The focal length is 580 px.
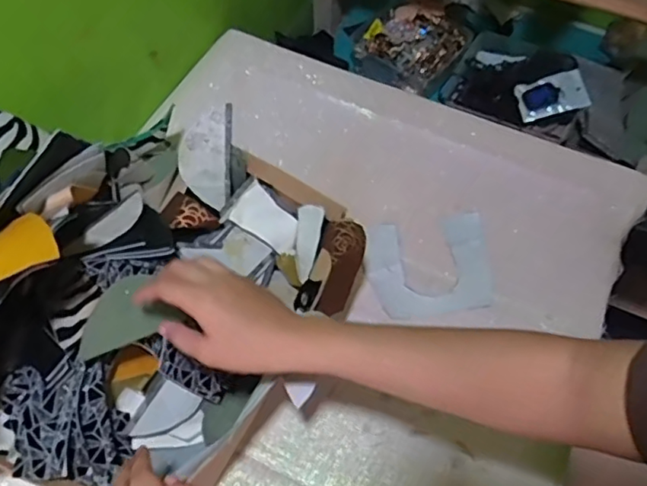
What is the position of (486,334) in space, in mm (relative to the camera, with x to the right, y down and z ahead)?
(117, 66, 416)

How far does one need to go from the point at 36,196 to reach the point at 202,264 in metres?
0.165

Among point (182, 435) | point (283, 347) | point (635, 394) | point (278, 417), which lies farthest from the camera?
point (278, 417)

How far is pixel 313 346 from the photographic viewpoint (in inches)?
16.61

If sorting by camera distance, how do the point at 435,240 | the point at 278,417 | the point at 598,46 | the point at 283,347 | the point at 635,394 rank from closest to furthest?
the point at 635,394 → the point at 283,347 → the point at 278,417 → the point at 435,240 → the point at 598,46

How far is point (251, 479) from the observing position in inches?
21.24

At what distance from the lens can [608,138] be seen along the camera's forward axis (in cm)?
86.9

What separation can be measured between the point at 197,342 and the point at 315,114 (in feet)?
1.364

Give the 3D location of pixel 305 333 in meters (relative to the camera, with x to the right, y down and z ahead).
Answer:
(-0.013, 0.066, 0.423)

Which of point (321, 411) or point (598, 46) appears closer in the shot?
point (321, 411)

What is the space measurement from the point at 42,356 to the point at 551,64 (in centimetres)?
81.5

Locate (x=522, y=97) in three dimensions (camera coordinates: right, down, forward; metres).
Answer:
(0.300, -0.218, 0.871)

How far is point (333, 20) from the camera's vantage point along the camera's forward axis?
103.0 centimetres

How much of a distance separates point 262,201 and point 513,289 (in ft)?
0.971

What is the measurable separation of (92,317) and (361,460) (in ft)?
0.920

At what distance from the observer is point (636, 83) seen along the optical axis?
926 mm

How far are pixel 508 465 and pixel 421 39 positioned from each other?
2.177 ft

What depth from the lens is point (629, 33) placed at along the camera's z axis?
3.117 feet

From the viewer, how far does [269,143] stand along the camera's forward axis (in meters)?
0.737

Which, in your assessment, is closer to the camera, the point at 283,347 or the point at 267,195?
the point at 283,347

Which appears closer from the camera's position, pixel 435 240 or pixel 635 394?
pixel 635 394

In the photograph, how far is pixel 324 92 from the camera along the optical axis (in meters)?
0.773

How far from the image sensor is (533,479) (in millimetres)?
538
